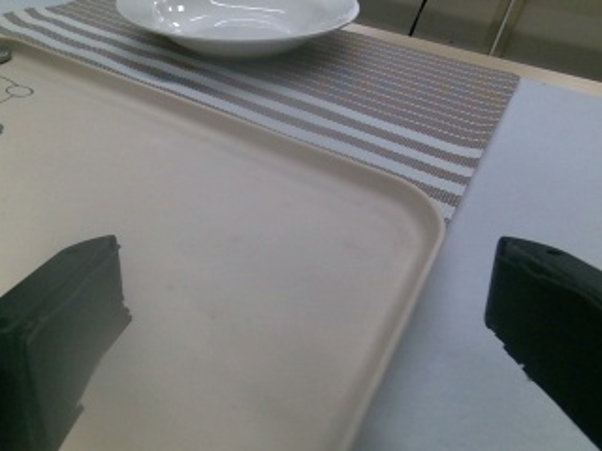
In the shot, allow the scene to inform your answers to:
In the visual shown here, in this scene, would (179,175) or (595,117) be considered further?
(595,117)

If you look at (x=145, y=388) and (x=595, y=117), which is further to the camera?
(x=595, y=117)

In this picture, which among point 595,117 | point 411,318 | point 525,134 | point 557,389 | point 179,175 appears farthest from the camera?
point 595,117

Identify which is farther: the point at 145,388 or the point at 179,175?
the point at 179,175

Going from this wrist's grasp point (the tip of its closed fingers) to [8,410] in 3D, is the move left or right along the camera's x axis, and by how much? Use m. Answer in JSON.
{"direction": "left", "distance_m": 0.041}

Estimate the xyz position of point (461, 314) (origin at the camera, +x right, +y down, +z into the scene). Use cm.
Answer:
(6.6, 3.7, 17.6)

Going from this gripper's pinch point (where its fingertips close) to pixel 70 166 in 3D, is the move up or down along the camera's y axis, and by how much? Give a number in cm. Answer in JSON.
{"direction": "up", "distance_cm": 3.9}

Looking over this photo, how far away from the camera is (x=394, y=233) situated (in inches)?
7.89

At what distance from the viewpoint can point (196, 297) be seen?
164mm

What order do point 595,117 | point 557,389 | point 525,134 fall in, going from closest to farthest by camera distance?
point 557,389 < point 525,134 < point 595,117

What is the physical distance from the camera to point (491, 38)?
48.11 inches

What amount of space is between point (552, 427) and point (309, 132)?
19.2 cm

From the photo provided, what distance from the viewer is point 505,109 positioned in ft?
1.03

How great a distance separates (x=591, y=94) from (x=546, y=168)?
13.6 centimetres

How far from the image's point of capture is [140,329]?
0.15 metres

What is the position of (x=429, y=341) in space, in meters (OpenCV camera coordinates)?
(0.050, 0.045, 0.165)

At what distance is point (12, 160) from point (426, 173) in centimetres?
23.5

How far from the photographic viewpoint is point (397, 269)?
0.18 metres

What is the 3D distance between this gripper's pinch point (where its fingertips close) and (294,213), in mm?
93

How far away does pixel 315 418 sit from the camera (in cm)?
13.6

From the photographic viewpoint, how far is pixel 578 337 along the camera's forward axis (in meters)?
0.08

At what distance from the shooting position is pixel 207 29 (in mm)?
378

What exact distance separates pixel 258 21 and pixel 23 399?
0.41 metres

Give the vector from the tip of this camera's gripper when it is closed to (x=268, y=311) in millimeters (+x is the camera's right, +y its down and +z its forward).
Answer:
(-13, 28, 50)

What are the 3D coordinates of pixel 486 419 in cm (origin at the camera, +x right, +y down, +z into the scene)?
(6.3, 6.7, 14.5)

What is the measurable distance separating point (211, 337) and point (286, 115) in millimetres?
172

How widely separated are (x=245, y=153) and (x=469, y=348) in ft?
0.50
